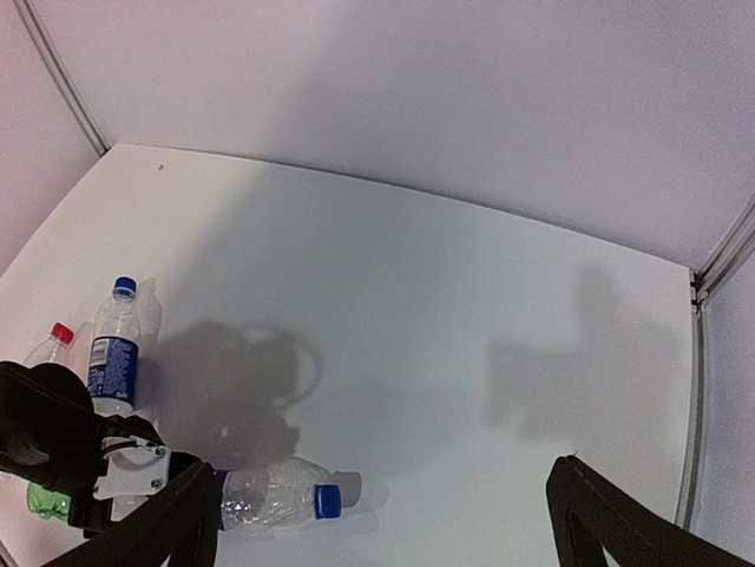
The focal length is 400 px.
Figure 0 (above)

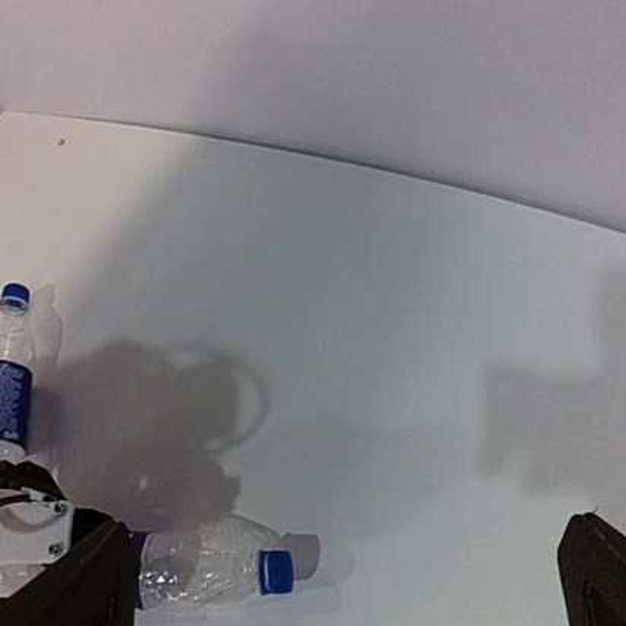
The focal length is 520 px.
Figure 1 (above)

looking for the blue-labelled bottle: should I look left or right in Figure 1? left
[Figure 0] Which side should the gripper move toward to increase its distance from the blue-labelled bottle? right
